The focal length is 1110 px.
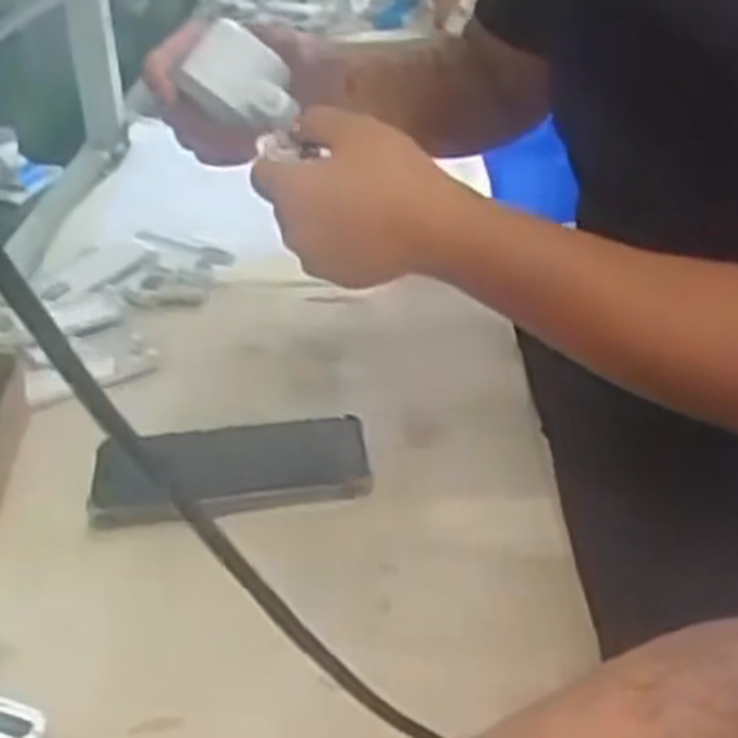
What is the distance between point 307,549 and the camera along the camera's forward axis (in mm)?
600

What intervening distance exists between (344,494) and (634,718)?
331mm

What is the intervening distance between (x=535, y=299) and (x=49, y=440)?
1.111 ft

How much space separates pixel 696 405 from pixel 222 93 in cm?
33.5

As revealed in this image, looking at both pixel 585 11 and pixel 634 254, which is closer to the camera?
pixel 634 254

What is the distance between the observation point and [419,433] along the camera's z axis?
72.7 cm

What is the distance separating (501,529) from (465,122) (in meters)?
0.425

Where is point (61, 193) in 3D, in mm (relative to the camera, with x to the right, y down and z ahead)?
(-327, -188, 1199)

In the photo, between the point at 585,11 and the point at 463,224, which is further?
the point at 585,11

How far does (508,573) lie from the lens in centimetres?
58.6

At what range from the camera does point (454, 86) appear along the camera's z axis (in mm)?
881

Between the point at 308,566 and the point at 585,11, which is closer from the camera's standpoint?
the point at 308,566

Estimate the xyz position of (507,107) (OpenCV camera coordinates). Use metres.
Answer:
(0.116, -0.220, 0.921)

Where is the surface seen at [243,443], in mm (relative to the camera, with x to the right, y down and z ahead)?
(-77, 46, 687)

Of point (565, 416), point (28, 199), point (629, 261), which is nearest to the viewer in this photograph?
point (629, 261)

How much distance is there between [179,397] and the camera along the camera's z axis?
785 millimetres

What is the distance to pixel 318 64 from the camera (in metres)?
0.826

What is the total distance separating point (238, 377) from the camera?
0.785m

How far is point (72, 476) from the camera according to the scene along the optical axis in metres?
0.693

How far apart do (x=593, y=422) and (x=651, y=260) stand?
0.561 feet

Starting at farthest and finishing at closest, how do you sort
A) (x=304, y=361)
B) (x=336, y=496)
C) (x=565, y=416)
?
1. (x=304, y=361)
2. (x=565, y=416)
3. (x=336, y=496)

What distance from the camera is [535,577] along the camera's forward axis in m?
0.581

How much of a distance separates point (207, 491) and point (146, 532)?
4.4cm
